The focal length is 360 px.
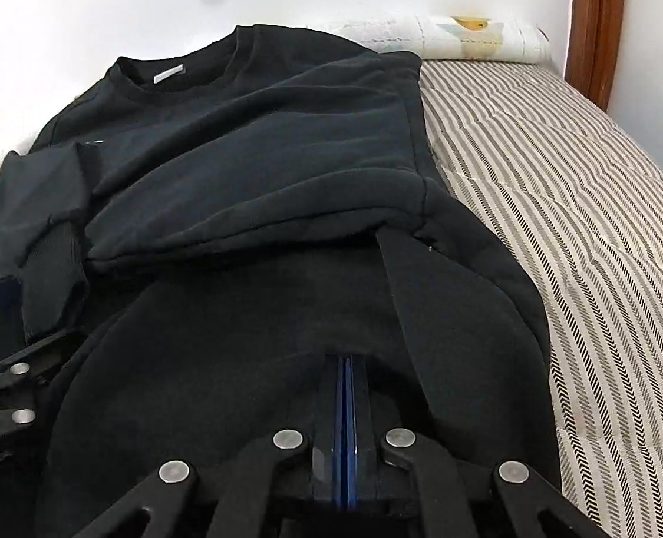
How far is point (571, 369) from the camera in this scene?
0.396ft

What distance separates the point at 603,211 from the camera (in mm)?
176

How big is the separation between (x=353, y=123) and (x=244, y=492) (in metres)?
0.180

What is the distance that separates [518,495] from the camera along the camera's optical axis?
0.185 feet

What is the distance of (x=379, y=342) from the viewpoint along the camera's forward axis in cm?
12.5

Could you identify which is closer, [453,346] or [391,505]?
[391,505]

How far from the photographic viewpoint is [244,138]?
18.8 centimetres

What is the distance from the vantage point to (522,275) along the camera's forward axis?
0.129m

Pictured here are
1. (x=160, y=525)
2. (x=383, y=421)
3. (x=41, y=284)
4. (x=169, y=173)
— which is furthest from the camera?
(x=169, y=173)

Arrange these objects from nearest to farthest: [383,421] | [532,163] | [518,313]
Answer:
1. [383,421]
2. [518,313]
3. [532,163]

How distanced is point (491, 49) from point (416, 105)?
0.212 meters

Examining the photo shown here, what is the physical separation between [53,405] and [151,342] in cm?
4.9

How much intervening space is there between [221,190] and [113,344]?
8.3 centimetres

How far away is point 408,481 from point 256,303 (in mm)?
93

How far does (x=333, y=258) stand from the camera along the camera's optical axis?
14.9 centimetres

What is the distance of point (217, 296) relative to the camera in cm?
14.6

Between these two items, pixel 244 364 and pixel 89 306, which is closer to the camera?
pixel 244 364

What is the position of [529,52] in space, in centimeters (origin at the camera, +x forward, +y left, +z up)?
(32.4, -22.9, 25.6)

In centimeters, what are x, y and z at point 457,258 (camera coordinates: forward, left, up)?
(14.1, -5.0, 0.4)

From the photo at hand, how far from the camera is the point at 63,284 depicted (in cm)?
14.2

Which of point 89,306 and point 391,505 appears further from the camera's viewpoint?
point 89,306

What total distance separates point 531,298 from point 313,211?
0.297 feet

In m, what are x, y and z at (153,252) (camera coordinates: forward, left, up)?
(0.150, 0.080, 0.008)
